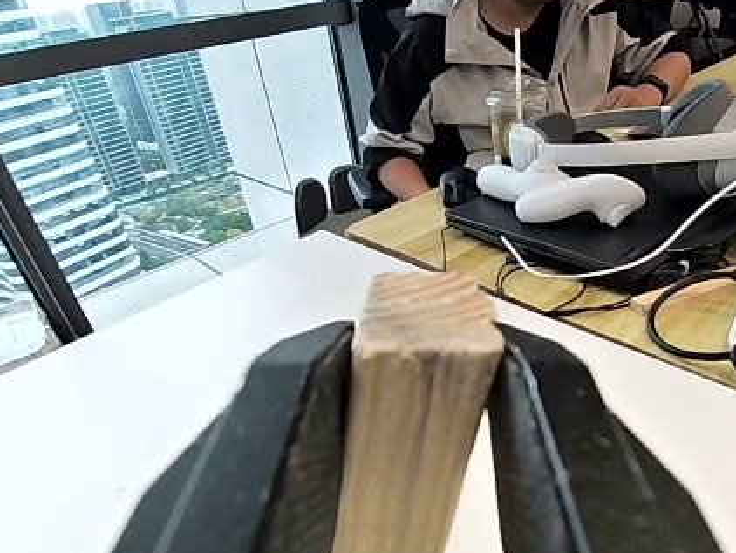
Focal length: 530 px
How far back from the lens is point (656, 377)?
It's about 374 millimetres away.
Between point (232, 306) and point (701, 353), what's the distance?
I'd say 447 millimetres.
More than 1700 millimetres between the camera and point (410, 232)? True or false?
False
Range to point (415, 552)?
It's roughly 104 millimetres from the lens.
At what distance from the camera does point (593, 278) appear?
It's roughly 508 millimetres from the lens.
So how far away from us is point (701, 353) in this picture?
Around 387 millimetres.
